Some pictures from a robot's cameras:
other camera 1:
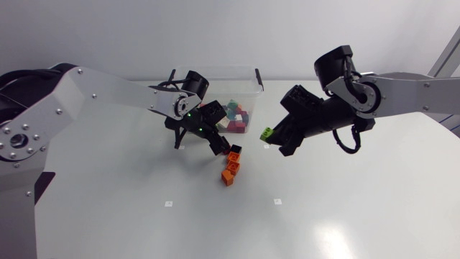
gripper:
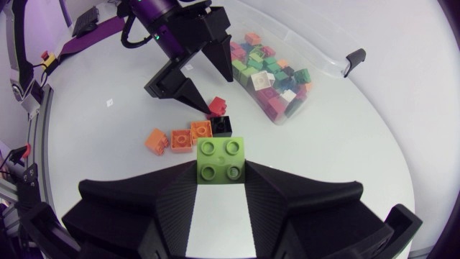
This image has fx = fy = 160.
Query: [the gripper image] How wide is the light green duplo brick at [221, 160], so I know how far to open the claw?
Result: The light green duplo brick at [221, 160] is approximately 1 inch in width.
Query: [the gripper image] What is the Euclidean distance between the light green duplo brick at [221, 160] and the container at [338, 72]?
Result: The segment joining the light green duplo brick at [221, 160] and the container at [338, 72] has a length of 6 inches.
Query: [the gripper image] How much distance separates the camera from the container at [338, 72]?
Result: The distance from the camera to the container at [338, 72] is 5 inches.
